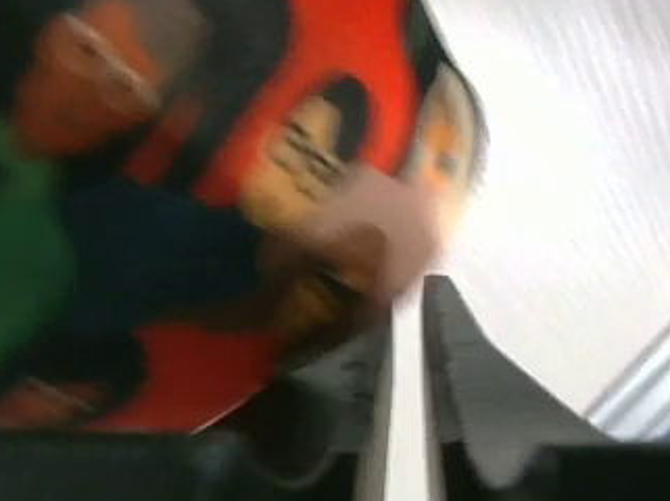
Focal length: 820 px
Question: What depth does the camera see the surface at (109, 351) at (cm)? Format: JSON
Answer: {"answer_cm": 7.9}

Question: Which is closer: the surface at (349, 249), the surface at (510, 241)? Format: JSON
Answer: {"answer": "surface at (349, 249)"}

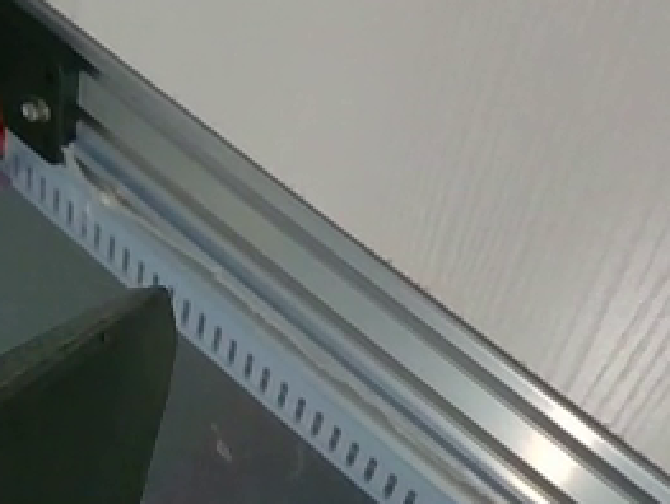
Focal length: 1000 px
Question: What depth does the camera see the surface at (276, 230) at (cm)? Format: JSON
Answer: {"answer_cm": 42.1}

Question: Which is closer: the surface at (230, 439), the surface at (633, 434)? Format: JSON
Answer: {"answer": "surface at (633, 434)"}

